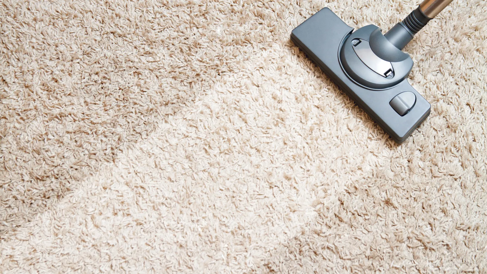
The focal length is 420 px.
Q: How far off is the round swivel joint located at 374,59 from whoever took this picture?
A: ~69.6 cm
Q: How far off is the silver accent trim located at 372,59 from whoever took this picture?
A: ~69.6 cm
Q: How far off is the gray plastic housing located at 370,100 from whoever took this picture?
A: ~70.0 cm
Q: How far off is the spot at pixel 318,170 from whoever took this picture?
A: ~71.0 cm
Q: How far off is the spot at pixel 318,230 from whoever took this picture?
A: ~68.9 cm
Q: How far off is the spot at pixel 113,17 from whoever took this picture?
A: ~77.3 cm
